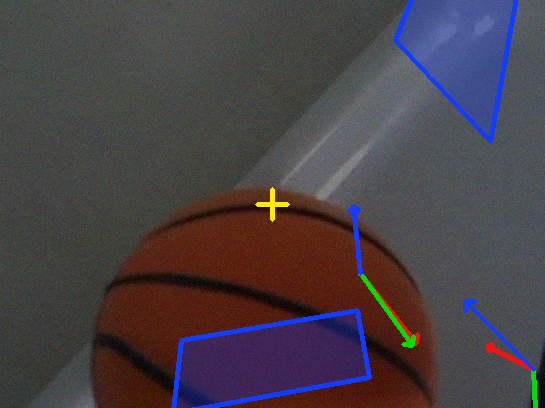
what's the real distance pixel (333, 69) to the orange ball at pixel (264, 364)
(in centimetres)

9.6 cm.

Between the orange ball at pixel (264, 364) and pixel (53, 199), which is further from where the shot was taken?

Pixel (53, 199).

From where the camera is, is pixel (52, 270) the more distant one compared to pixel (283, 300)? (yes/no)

Yes.

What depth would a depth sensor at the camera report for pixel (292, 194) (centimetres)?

14.4 cm.

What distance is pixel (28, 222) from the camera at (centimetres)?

19.9 cm.

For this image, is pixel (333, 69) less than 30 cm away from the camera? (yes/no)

Yes.

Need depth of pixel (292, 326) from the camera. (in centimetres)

12.5 cm.

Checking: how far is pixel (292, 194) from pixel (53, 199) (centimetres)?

7.8 cm.

